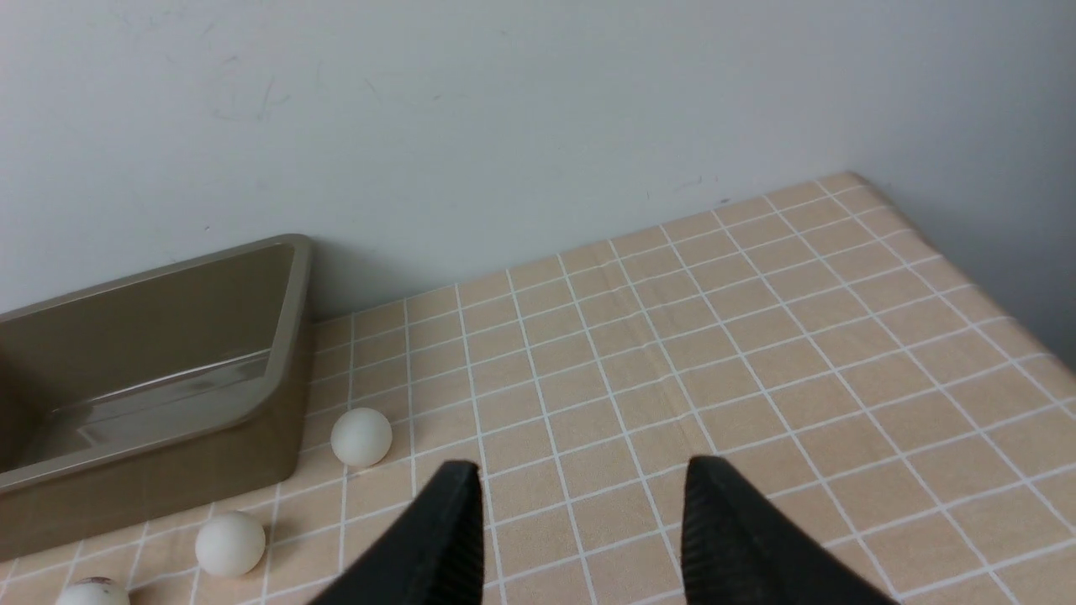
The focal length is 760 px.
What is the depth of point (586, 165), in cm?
65.5
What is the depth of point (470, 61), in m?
0.590
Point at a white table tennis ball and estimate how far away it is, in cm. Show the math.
Pixel: (360, 439)
Edges: (330, 437), (391, 437)
Size in the image = 391 - 330 = 61 px
Actual size ≈ 4.0 cm
Depth = focal length × actual size / size in the image = 760 × 4.0 / 61 = 49.8 cm
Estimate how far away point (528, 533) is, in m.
0.457
